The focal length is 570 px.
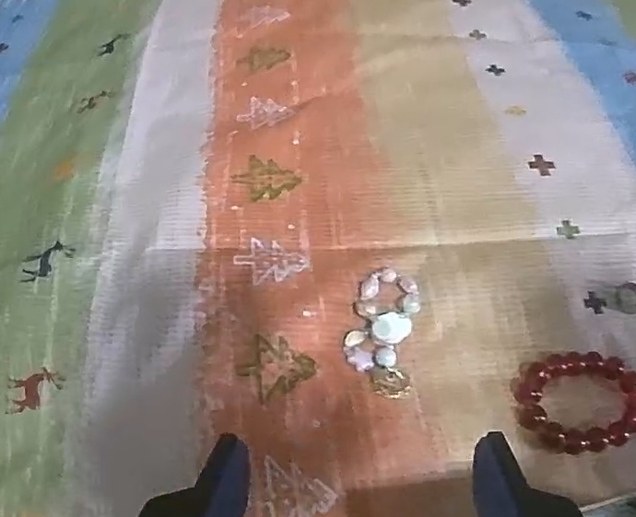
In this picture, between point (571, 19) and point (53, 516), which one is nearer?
point (53, 516)

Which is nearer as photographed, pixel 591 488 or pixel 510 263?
pixel 591 488

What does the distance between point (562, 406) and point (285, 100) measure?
286mm

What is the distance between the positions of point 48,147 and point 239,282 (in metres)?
0.203

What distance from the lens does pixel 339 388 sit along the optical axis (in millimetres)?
279

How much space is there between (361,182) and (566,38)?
0.976 feet

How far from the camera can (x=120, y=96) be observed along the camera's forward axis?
42.2cm

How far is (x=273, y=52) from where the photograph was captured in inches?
17.77

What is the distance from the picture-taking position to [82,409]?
0.882 ft

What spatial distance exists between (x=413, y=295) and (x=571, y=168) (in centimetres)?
16.8

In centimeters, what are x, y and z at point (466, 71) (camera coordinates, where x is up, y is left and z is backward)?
(15.8, -12.1, -44.4)

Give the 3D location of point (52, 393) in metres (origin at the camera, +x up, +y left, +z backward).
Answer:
(-0.069, 0.144, -0.275)

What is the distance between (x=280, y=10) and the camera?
1.612 ft

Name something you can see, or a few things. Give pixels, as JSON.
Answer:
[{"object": "shell bracelet", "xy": [385, 325]}, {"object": "small ring", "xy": [630, 301]}, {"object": "red bead bracelet", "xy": [579, 402]}]

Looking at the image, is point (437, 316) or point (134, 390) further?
point (437, 316)

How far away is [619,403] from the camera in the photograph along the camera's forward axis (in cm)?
27.3

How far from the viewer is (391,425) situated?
0.877 feet

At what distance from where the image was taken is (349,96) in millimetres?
419
